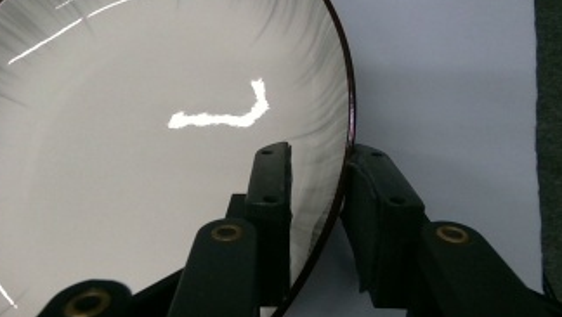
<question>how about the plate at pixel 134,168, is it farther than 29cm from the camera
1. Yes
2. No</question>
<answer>2.</answer>
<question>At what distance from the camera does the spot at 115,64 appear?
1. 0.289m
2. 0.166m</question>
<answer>2.</answer>
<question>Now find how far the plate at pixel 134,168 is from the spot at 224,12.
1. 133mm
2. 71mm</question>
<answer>2.</answer>
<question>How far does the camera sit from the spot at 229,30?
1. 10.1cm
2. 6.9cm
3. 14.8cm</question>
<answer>3.</answer>
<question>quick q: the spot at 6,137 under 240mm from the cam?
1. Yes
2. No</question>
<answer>1.</answer>
